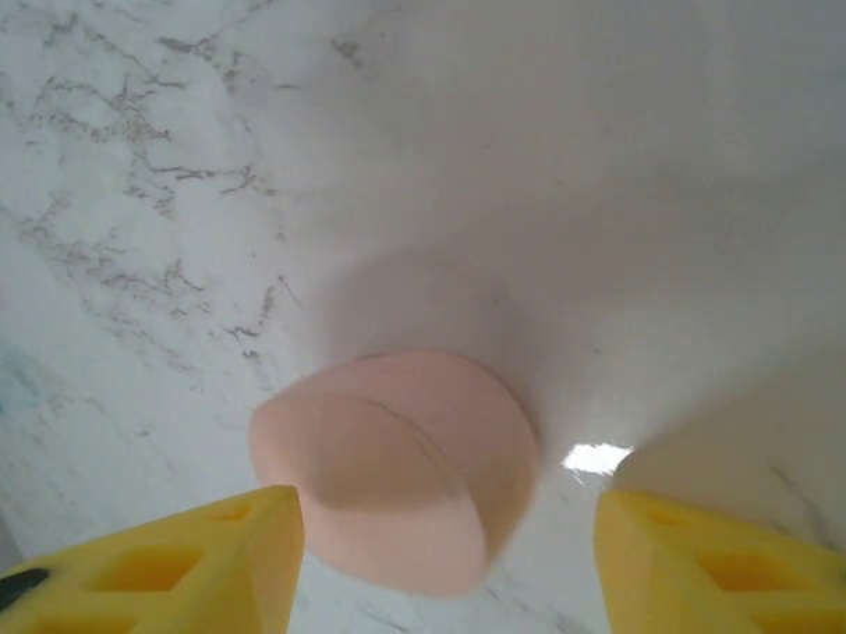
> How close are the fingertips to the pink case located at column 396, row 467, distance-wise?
0.016 meters
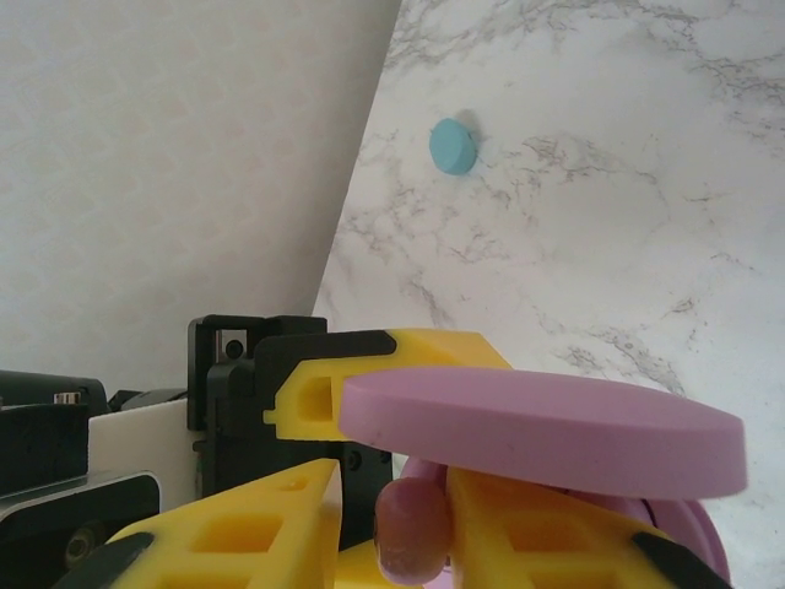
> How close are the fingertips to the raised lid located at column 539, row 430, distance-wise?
0.046 meters
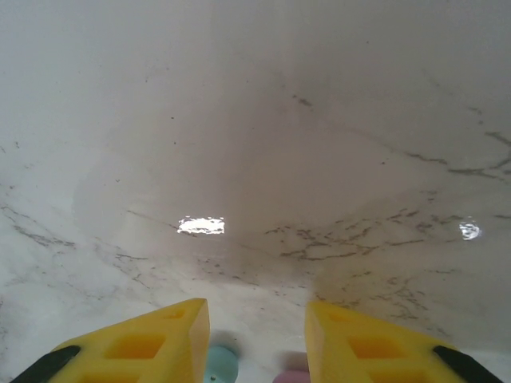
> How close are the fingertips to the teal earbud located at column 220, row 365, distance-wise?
0.030 meters
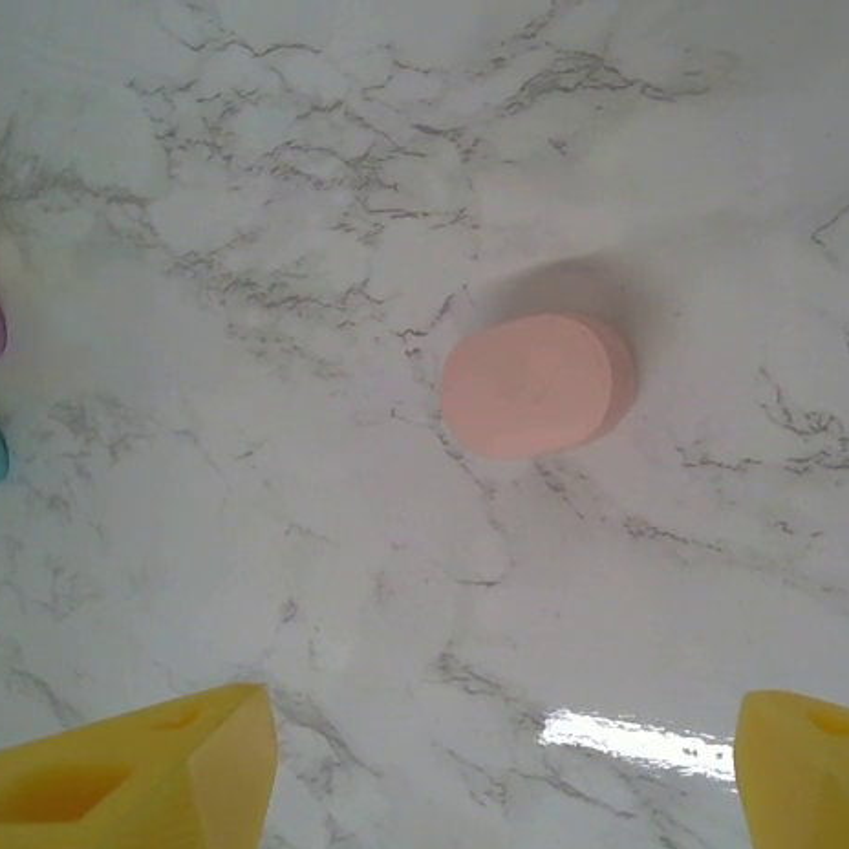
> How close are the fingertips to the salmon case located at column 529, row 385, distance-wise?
0.126 meters
